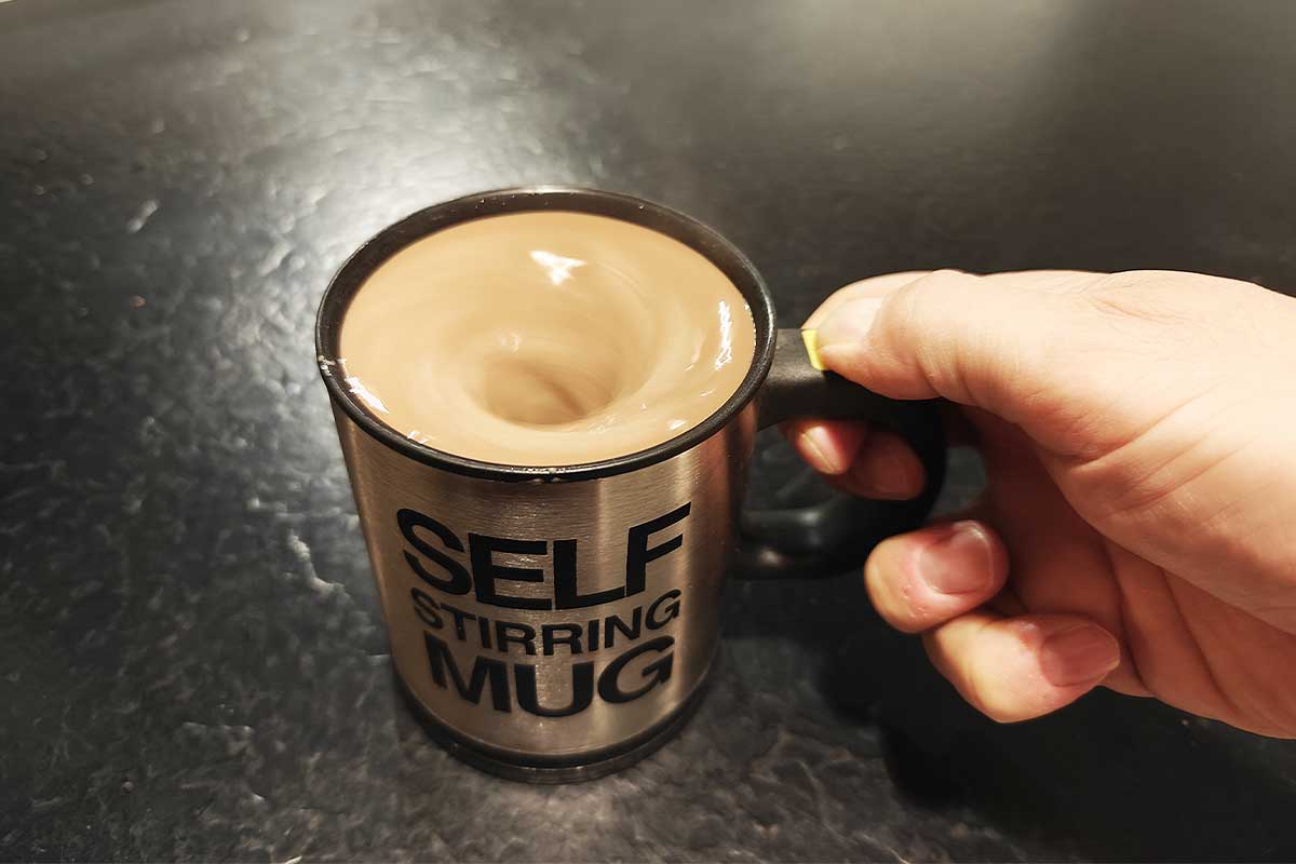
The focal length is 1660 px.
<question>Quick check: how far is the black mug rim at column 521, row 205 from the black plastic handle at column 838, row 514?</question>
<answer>approximately 95 mm</answer>
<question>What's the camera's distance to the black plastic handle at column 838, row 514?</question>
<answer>approximately 358 mm</answer>
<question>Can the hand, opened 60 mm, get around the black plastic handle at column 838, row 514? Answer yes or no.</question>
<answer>yes</answer>
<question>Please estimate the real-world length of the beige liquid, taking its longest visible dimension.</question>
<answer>approximately 82 mm</answer>
